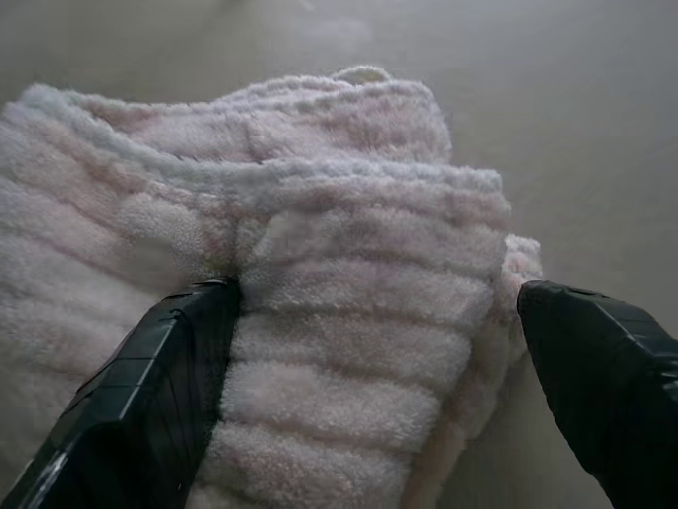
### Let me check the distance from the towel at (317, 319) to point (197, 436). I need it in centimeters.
3.0 cm.

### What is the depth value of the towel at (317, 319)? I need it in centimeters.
8.2 cm.

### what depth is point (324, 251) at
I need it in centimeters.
8.6 cm.

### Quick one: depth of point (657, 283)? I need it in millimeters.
115 mm.

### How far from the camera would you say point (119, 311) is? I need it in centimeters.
9.0 cm.

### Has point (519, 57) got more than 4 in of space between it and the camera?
Yep.

